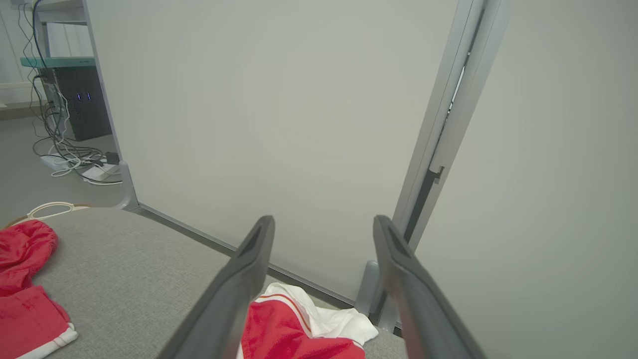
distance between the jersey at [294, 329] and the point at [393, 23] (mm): 454
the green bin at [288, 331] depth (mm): Not in frame
